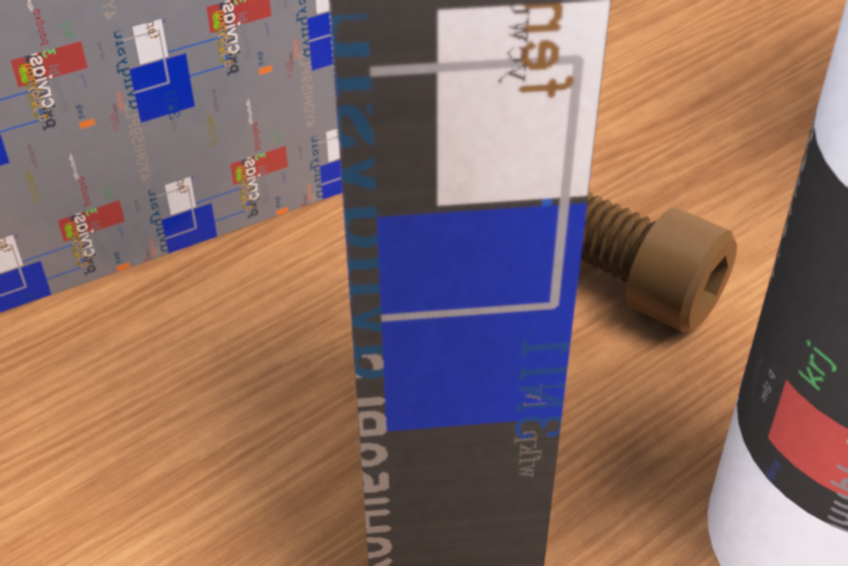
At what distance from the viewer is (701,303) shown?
0.322m

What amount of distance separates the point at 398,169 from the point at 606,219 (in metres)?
0.168

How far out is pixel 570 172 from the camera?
6.71 inches

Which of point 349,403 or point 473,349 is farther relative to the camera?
point 349,403

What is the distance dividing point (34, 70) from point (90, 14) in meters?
0.020

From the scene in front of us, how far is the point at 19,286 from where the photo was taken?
0.329m

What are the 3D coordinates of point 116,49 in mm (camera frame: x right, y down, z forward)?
(-80, -61, 299)

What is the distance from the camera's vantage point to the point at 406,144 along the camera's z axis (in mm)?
164

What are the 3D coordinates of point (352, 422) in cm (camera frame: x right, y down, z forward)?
(-1.9, 3.7, 30.2)

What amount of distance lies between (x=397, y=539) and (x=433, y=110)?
0.340ft

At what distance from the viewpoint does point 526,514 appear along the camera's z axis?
22.9 centimetres

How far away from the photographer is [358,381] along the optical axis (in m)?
0.198

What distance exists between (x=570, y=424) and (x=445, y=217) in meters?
0.140

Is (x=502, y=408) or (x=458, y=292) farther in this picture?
(x=502, y=408)

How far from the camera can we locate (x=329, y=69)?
338 millimetres

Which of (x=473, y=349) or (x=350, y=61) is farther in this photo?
(x=473, y=349)

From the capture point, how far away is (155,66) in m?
0.308

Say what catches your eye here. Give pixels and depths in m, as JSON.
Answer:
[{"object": "bolt", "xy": [661, 259], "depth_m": 0.308}]
